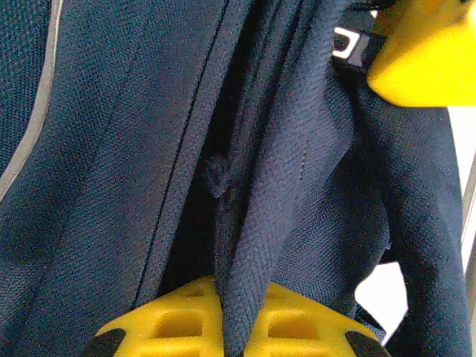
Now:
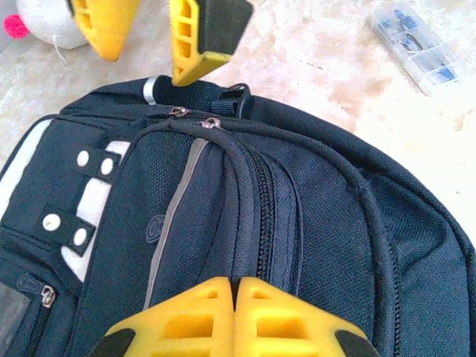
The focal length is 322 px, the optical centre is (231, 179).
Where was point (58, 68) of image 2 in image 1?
out of view
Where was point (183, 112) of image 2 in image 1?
out of view
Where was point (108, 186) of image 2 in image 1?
out of view
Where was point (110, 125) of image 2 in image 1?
out of view
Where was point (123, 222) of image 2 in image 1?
out of view
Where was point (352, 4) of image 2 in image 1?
out of view
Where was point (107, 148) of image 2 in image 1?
out of view
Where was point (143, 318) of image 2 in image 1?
on the gripper
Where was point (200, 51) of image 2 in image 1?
out of view
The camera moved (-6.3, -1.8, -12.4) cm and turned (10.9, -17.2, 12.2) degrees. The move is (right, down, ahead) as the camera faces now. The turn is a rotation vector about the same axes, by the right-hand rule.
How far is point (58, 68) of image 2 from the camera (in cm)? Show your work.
Same point in image 1: out of view, so can't triangulate
Estimated depth ≈ 45.8 cm
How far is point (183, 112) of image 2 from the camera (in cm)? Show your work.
Same point in image 1: out of view, so can't triangulate
Estimated depth ≈ 23.3 cm
